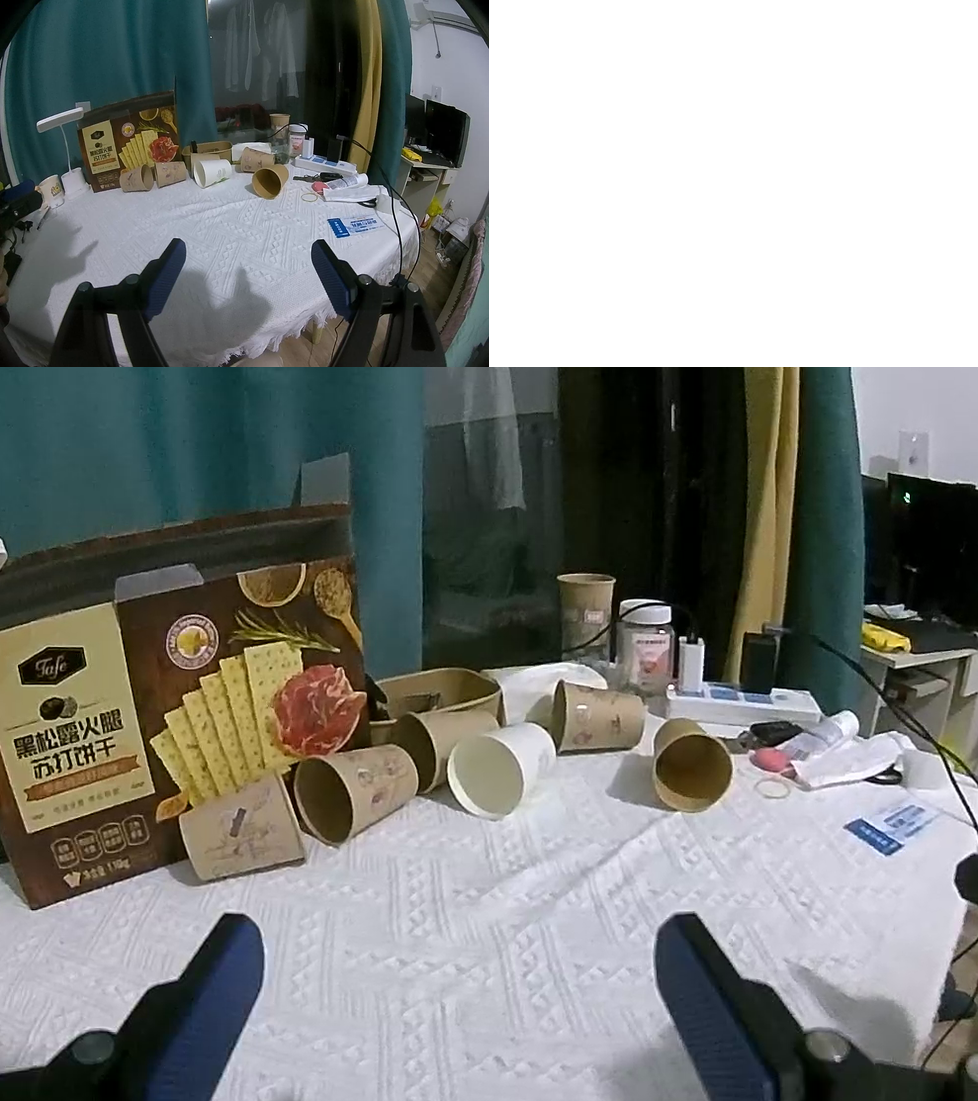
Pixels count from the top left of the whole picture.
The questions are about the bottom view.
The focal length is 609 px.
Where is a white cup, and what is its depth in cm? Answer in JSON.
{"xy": [499, 768], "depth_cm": 49.8}
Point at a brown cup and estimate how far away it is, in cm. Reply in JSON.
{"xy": [691, 764], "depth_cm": 51.7}
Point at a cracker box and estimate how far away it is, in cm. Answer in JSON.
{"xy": [157, 703], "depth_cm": 41.0}
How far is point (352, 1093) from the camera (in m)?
0.269
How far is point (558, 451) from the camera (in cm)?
126.1
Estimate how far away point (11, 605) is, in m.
0.321
